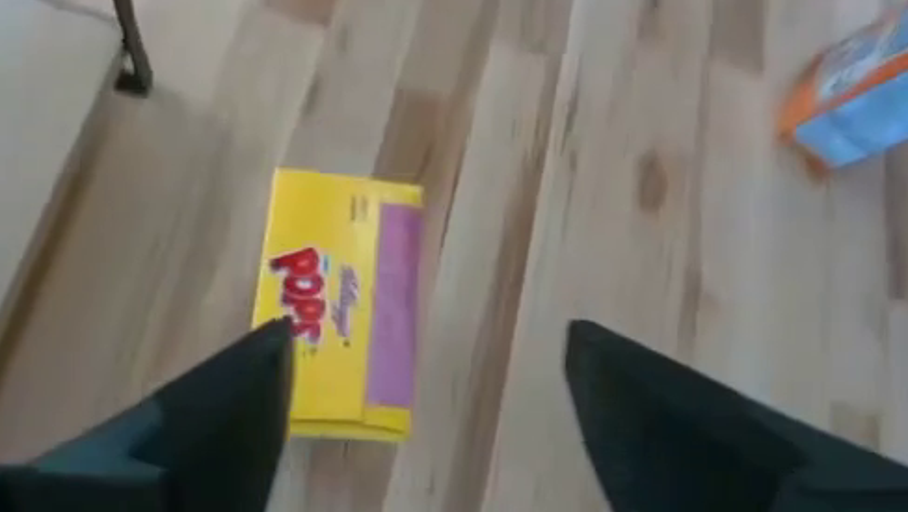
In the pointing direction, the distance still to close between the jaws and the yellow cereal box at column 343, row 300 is 2in.
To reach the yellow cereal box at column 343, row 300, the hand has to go left.
